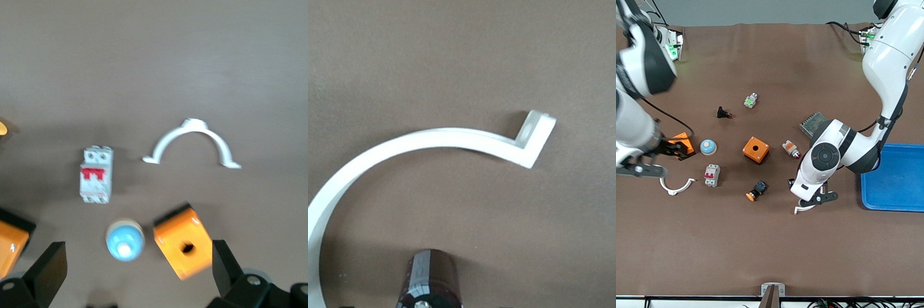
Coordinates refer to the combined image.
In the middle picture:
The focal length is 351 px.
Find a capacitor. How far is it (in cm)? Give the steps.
Location: (428, 295)
Edge pixels: (399, 296), (460, 296)
Size in pixels = 460 − 399 = 61 px
Actual size ≈ 2.6 cm
Depth = focal length × actual size / size in pixels = 351 × 2.6 / 61 = 15.0 cm
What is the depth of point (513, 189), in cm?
18.6
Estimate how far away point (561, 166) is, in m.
0.184
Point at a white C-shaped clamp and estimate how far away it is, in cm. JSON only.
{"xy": [337, 200], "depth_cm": 17.2}
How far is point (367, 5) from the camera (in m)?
0.166
